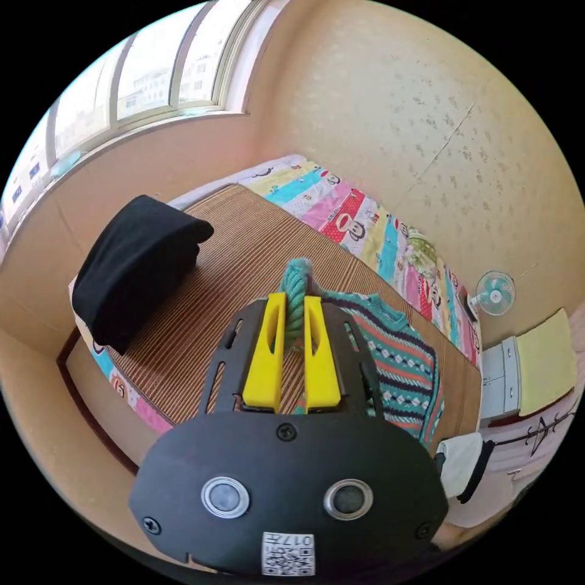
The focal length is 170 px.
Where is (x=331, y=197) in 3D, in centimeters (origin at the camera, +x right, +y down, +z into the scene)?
(19.4, -55.6, 84.4)

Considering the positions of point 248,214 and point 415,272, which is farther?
point 415,272

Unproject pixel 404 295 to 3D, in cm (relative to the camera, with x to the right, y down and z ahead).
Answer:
(49.3, -1.5, 69.3)

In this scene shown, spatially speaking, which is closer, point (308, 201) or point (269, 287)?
point (269, 287)

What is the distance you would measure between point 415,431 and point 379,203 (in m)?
1.322

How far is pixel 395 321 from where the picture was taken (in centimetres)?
59.9

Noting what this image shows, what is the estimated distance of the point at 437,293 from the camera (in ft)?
2.667

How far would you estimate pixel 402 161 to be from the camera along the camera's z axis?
742mm

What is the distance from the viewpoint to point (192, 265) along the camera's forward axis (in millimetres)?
414

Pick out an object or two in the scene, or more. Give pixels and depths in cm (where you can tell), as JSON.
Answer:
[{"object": "lifted cuff", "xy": [297, 277]}, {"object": "bed mat", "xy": [244, 268], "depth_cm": 48.8}]

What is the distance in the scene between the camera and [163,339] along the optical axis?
1.104ft

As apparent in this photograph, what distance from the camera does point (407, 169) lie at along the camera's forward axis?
0.766 m

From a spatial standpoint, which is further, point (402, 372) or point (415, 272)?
point (415, 272)

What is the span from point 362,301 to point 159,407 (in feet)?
2.141

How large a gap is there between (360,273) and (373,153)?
88.3 centimetres

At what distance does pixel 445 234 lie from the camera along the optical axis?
0.899 m

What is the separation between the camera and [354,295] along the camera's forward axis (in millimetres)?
558

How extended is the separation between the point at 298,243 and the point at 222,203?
1.136 feet
